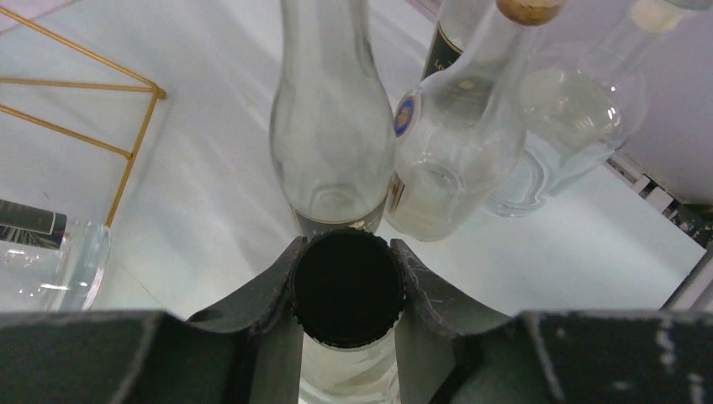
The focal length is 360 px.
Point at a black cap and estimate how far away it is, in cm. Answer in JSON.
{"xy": [347, 289], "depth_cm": 9.6}
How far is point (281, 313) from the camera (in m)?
0.08
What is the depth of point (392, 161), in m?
0.24
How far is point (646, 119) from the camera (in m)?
0.41
